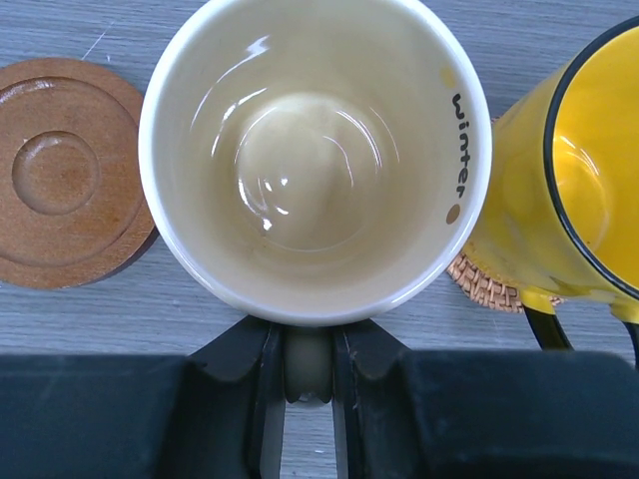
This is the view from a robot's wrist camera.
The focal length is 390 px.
Next, the distance between the spot at [64, 227] and the spot at [319, 358]. Use millimeters. Format: JSON
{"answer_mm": 150}
How far does the spot at [143, 34] lie from the point of view of this shot, in millimeters? Format: JSON
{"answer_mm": 197}
Depth of the spot at [513, 212] from the viewer, in millimeters? Format: JSON
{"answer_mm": 127}
Depth comparison between the spot at [302, 115] and the spot at [64, 227]: which is farther? Format: JSON
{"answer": "spot at [64, 227]"}
What is the direct line distance between the spot at [513, 212] and the spot at [219, 131], in millimeters? Format: JSON
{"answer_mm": 98}
Estimate the camera's range to the spot at [62, 147]. Use millimeters. Format: JSON
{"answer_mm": 187}
Depth reading at the spot at [219, 131], in millimeters? Format: JSON
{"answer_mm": 122}
